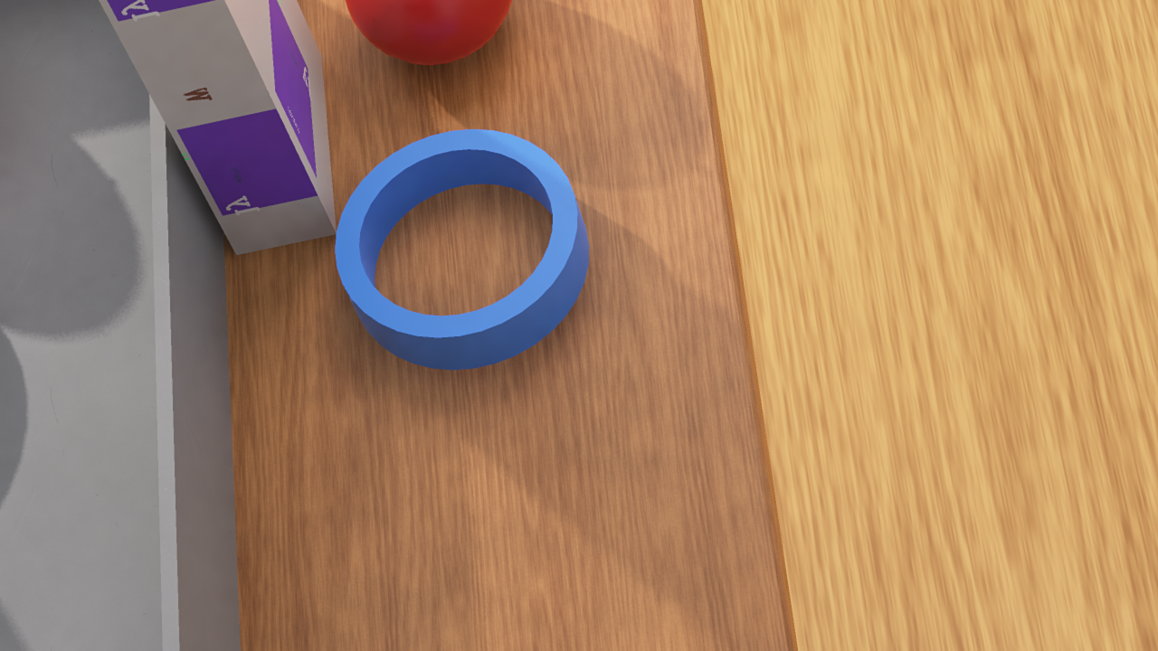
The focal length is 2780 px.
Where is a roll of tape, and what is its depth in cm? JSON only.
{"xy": [431, 177], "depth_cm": 109.4}
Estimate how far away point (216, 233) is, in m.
1.101
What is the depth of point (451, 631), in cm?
100.0
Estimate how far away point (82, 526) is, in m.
1.050
